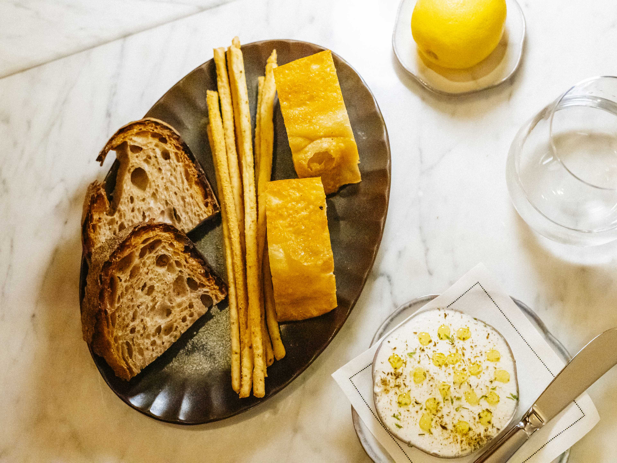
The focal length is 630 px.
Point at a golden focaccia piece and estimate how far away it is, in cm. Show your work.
Pixel: (300, 249)
Edges: (292, 179), (306, 318)
Size in the image = sqrt((306 - 292)^2 + (318 - 179)^2) = 140 px
Physical size: about 9.6 cm
Depth = focal length * physical size / size in the image = 630 * 9.6 / 140 = 43.2 cm
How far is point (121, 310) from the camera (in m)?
0.461
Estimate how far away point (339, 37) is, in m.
0.506
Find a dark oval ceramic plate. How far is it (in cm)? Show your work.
Pixel: (351, 247)
Edges: (194, 423), (336, 55)
Size in the image = sqrt((336 - 194)^2 + (423 - 55)^2) = 394 px
Physical size: about 29.1 cm
Depth = focal length * physical size / size in the image = 630 * 29.1 / 394 = 46.5 cm
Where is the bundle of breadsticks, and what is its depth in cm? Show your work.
Pixel: (246, 215)
Edges: (236, 37), (256, 395)
Size in the image = sqrt((256 - 236)^2 + (395 - 37)^2) = 359 px
Physical size: about 26.5 cm
Depth = focal length * physical size / size in the image = 630 * 26.5 / 359 = 46.5 cm
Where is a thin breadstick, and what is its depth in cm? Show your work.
Pixel: (249, 212)
Edges: (237, 37), (261, 395)
Size in the image = sqrt((261 - 237)^2 + (395 - 37)^2) = 359 px
Physical size: about 26.3 cm
Depth = focal length * physical size / size in the image = 630 * 26.3 / 359 = 46.2 cm
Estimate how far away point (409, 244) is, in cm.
48.1
